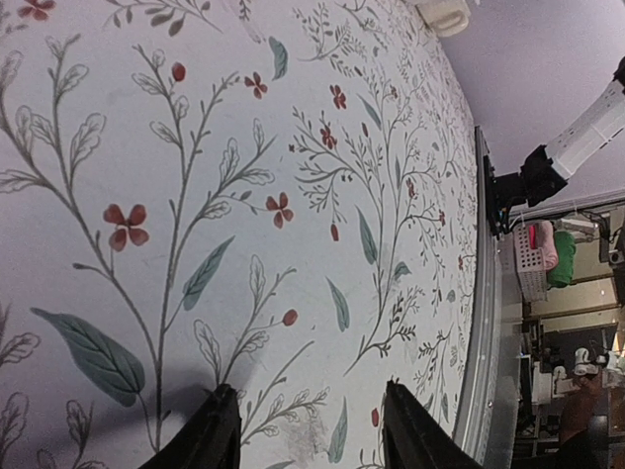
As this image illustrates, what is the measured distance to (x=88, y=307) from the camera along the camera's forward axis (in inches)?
2.76

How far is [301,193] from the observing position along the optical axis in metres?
0.143

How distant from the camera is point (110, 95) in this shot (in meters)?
0.081

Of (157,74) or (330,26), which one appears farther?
(330,26)

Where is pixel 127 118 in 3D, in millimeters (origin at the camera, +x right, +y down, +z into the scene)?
(-55, -34, 85)

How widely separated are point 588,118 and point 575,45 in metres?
0.238

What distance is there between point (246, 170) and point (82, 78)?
6.6cm

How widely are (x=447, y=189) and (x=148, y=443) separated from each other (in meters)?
0.338

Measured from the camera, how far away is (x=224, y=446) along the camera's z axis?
0.078 metres

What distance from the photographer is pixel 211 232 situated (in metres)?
0.104

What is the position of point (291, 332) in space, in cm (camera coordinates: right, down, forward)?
(-0.8, 3.7, 12.4)

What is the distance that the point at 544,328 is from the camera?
306.8 cm

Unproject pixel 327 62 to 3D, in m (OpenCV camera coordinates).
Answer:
(0.009, -0.103, 0.185)

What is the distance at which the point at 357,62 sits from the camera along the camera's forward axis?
0.713ft

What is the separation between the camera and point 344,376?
0.474 feet

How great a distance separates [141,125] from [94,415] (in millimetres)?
82

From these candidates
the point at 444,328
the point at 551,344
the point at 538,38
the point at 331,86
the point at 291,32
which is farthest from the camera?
the point at 551,344

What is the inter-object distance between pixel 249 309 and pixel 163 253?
36 mm

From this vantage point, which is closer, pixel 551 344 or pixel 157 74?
pixel 157 74

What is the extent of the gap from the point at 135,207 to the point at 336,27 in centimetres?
19.4

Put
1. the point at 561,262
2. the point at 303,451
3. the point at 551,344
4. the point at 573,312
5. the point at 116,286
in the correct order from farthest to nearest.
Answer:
1. the point at 573,312
2. the point at 551,344
3. the point at 561,262
4. the point at 303,451
5. the point at 116,286

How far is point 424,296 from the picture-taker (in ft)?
0.760

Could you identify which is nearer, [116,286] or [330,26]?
[116,286]
